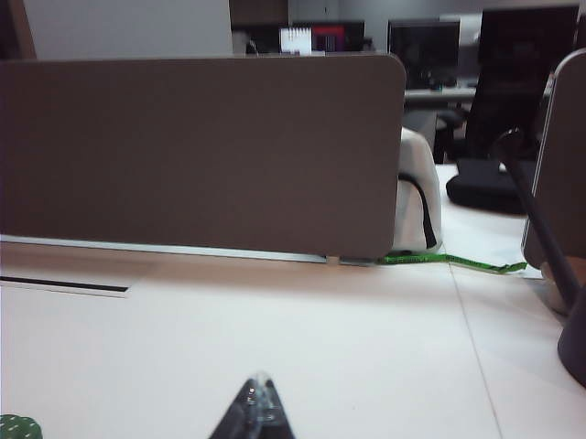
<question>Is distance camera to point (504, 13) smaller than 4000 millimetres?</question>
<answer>yes</answer>
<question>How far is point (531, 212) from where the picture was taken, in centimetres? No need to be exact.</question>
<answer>The depth is 59 centimetres.</answer>
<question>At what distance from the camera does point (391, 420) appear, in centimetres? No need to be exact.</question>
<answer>It's 43 centimetres away.</answer>
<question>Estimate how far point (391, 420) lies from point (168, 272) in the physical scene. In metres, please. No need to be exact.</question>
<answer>Somewhere around 0.46 metres.</answer>
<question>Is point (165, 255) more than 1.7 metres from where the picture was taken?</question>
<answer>no</answer>
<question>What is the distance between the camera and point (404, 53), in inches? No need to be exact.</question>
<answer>It's roughly 176 inches from the lens.</answer>
